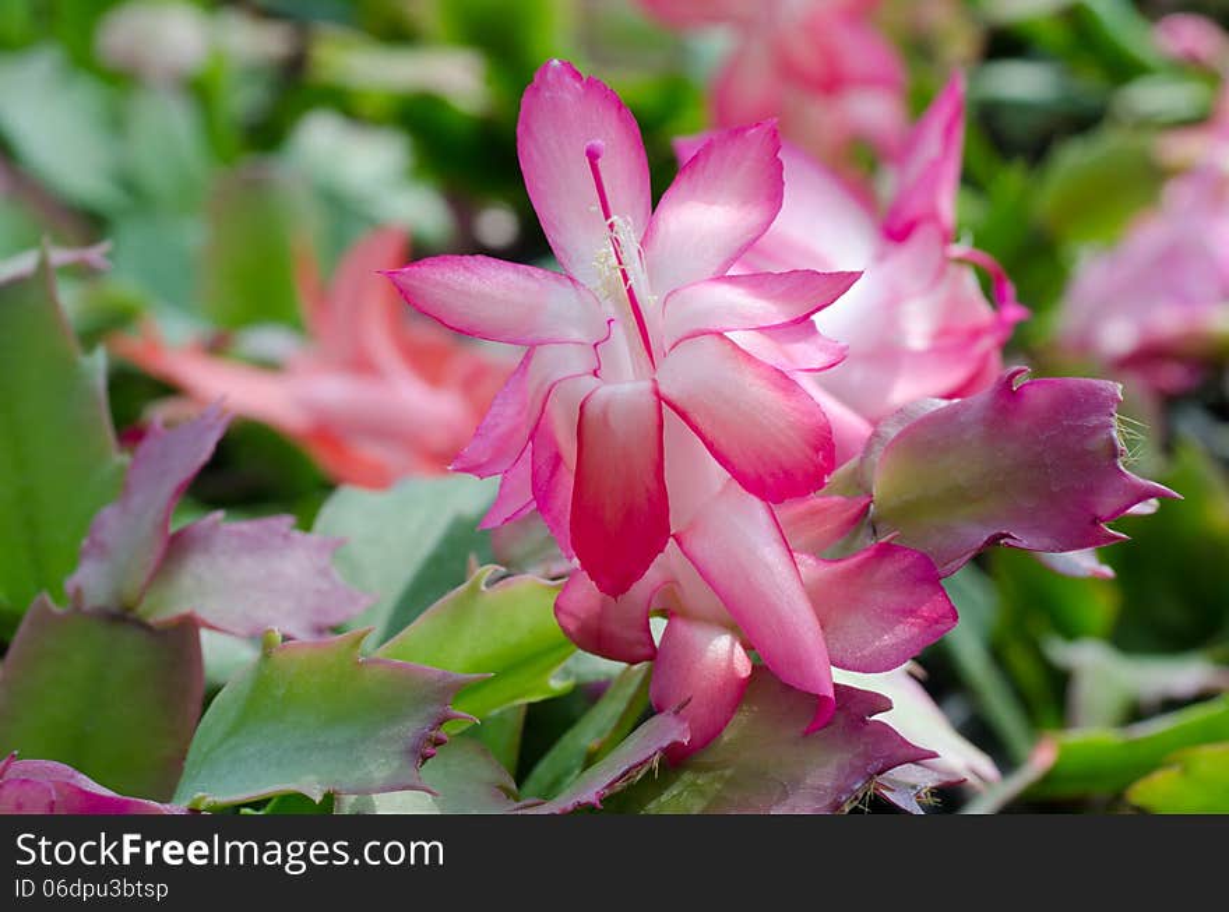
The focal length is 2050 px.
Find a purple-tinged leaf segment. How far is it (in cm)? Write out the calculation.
Location: (782, 757)
Opposite edges: (626, 796), (930, 752)
Size in the image = √((930 − 626)² + (796 − 752)²) = 307 px
Physical size ≈ 3.0 cm
Distance from the camera = focal length × physical size ÷ size in the image = 2050 × 3.0 ÷ 307 = 20.0 cm
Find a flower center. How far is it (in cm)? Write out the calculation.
Location: (619, 246)
Opposite edges: (588, 143), (652, 366)
Size in the image = √((652 − 588)² + (366 − 143)²) = 232 px
Physical size ≈ 2.3 cm
Distance from the camera = focal length × physical size ÷ size in the image = 2050 × 2.3 ÷ 232 = 20.3 cm
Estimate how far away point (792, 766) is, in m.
0.201
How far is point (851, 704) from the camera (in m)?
0.200
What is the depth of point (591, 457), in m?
0.189
